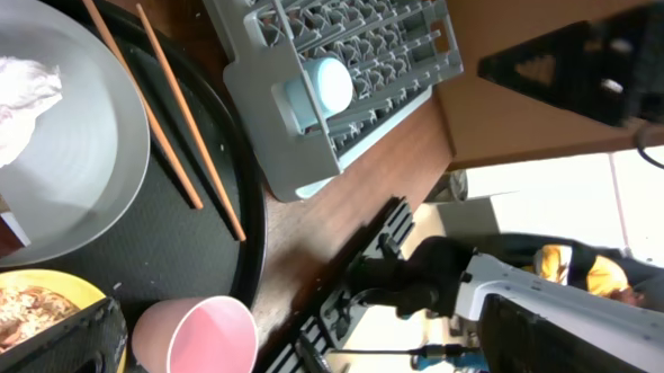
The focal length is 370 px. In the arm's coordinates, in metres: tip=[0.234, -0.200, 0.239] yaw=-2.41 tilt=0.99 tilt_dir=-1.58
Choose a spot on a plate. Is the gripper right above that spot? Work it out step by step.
Plate: pixel (70, 185)
Where the gripper would land: (75, 281)
Gap right in the picture ≈ -0.001 m
Gap up in the picture ≈ 0.069 m
Picture right, in the arm's axes = (cos(yaw), sin(yaw)) = (cos(-2.41), sin(-2.41)) = (-0.744, -0.668)
Picture up, in the arm's axes = (-sin(yaw), cos(yaw)) = (0.668, -0.744)
Move = gap right × picture right + gap up × picture up = -0.001 × (-0.744, -0.668) + 0.069 × (0.668, -0.744) = (0.047, -0.051) m
Goal = tip + move = (0.234, -0.200) + (0.047, -0.051) = (0.281, -0.251) m
Distance to move = √(0.047² + (-0.051)²) = 0.069 m
Lined up (within 0.02 m)? 0.069 ≥ 0.02, so no
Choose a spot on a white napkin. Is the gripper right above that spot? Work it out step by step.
White napkin: pixel (0, 94)
Where the gripper would land: (75, 281)
Gap right in the picture ≈ -0.054 m
Gap up in the picture ≈ 0.113 m
Picture right, in the arm's axes = (cos(yaw), sin(yaw)) = (cos(-2.41), sin(-2.41)) = (-0.744, -0.668)
Picture up, in the arm's axes = (-sin(yaw), cos(yaw)) = (0.668, -0.744)
Move = gap right × picture right + gap up × picture up = -0.054 × (-0.744, -0.668) + 0.113 × (0.668, -0.744) = (0.116, -0.048) m
Goal = tip + move = (0.234, -0.200) + (0.116, -0.048) = (0.350, -0.248) m
Distance to move = √(0.116² + (-0.048)²) = 0.126 m
Lined up (within 0.02 m)? 0.126 ≥ 0.02, so no
